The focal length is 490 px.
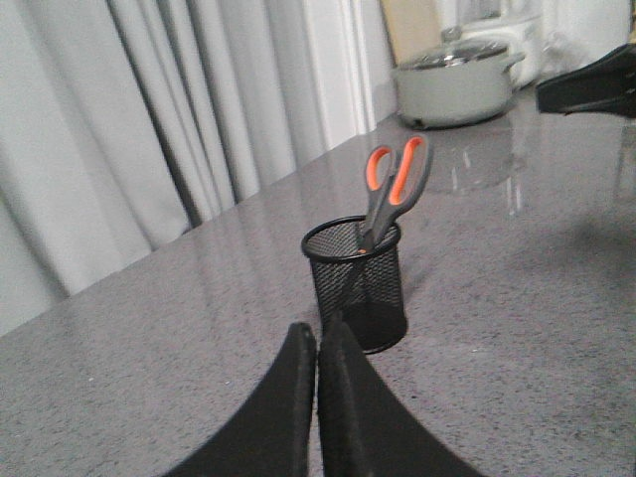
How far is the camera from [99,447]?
384mm

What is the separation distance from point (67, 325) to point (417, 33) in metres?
1.033

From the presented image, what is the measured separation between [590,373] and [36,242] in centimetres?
61.9

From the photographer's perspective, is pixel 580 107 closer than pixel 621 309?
Yes

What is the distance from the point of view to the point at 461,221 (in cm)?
64.3

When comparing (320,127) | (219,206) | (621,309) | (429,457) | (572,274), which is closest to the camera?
(429,457)

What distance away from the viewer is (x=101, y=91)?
692 mm

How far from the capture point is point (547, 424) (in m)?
0.331

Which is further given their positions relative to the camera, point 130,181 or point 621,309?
point 130,181

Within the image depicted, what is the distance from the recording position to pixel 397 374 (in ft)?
1.313

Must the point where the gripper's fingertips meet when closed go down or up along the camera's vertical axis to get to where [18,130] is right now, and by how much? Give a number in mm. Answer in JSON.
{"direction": "up", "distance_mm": 137}

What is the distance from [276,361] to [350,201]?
0.694m

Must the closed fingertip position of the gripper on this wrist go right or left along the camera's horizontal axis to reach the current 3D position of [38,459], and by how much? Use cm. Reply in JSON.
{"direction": "left", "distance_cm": 21.7}

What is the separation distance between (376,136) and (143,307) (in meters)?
0.708

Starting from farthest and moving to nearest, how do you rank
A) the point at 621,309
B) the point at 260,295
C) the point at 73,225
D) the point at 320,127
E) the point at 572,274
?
the point at 320,127 → the point at 73,225 → the point at 260,295 → the point at 572,274 → the point at 621,309

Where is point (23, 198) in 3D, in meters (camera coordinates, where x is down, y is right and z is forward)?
(-0.025, -0.358, 0.599)

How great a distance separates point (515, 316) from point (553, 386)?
0.088 m

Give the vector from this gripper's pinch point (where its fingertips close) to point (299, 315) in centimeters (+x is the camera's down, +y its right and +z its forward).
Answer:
(6.7, -1.9, 39.1)

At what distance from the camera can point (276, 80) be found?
3.037 feet

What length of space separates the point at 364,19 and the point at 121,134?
65.2cm

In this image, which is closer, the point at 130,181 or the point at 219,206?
the point at 130,181

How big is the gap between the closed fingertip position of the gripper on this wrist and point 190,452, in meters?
0.300

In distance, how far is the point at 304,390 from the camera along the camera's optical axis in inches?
3.30

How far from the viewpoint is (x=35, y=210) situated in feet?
1.995

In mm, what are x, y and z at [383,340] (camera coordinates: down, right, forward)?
(107, 57, 431)

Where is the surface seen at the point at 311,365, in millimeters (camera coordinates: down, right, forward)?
(28, -1, 93)

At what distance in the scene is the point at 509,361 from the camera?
1.285 ft
